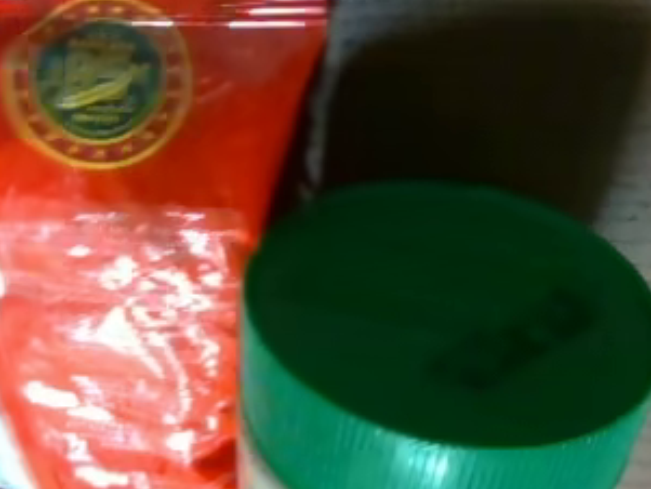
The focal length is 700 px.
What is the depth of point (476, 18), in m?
0.12
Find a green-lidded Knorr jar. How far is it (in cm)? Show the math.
Pixel: (457, 327)
Opposite edges: (245, 429), (639, 429)
Apparent size = 639 - 245 = 394 px
Real size ≈ 5.6 cm
Depth = focal length * real size / apparent size = 700 * 5.6 / 394 = 9.9 cm
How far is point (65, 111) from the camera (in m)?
0.11
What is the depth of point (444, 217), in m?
0.12
